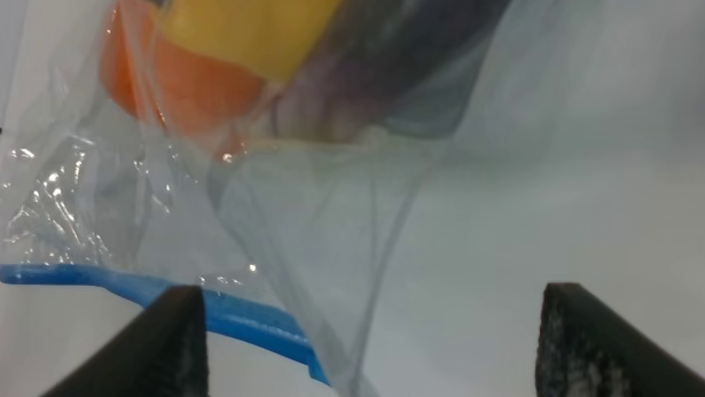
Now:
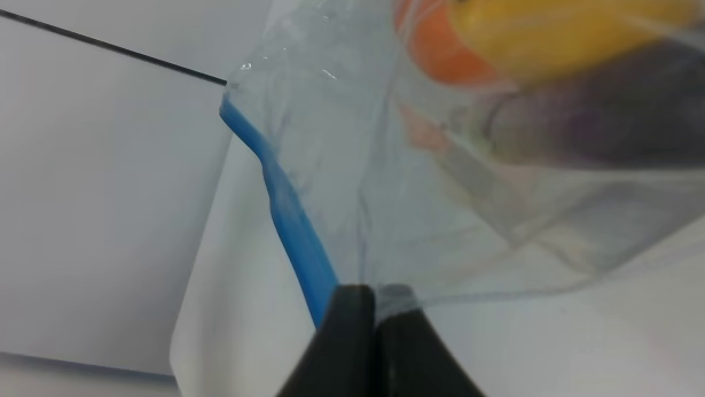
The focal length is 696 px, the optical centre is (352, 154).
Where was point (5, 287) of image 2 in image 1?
out of view
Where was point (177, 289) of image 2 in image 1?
out of view
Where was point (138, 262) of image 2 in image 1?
out of view
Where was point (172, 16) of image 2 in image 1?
out of view
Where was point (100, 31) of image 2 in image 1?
out of view
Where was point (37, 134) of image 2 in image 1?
out of view
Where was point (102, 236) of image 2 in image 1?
out of view
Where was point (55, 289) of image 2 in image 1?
out of view
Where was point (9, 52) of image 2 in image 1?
out of view
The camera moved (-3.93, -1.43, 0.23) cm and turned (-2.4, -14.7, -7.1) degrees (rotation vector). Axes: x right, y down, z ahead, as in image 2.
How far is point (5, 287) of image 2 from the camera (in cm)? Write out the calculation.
In image 1: out of view, so can't triangulate
Estimated depth ≈ 74.3 cm
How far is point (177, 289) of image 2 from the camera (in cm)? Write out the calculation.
In image 1: out of view, so can't triangulate
Estimated depth ≈ 83.3 cm
